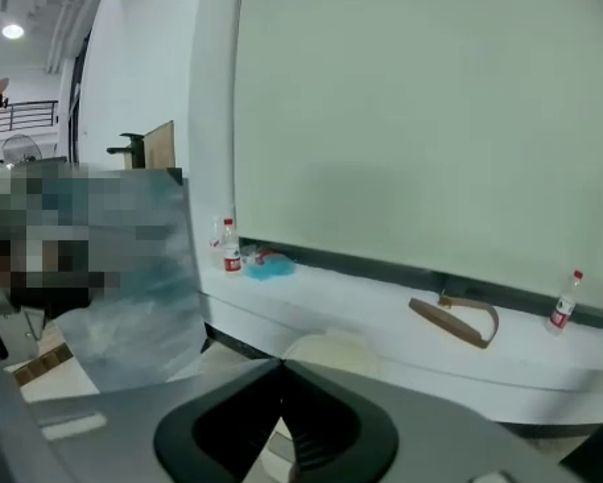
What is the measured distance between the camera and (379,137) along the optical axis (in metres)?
0.567

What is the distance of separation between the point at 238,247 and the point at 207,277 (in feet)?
0.652

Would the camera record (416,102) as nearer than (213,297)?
Yes

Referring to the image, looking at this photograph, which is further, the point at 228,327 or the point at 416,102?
the point at 228,327

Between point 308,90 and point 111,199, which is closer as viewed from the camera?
point 111,199

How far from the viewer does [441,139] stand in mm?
492

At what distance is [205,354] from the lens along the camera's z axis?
0.774m

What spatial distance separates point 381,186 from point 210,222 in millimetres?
636

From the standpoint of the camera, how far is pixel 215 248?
0.755 metres

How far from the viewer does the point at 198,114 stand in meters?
0.622

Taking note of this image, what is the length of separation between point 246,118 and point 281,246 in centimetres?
57.4

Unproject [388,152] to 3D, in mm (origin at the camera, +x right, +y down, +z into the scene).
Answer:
(263, -270, 567)

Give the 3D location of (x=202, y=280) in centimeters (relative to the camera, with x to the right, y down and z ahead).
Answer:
(-41.5, 15.9, 76.4)

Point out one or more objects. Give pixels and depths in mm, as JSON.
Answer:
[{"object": "brown strap", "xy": [459, 320], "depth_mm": 472}]

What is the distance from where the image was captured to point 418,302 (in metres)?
0.567

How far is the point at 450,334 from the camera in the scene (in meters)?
0.449

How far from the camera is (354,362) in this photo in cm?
38.5

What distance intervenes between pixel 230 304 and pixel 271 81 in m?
0.879
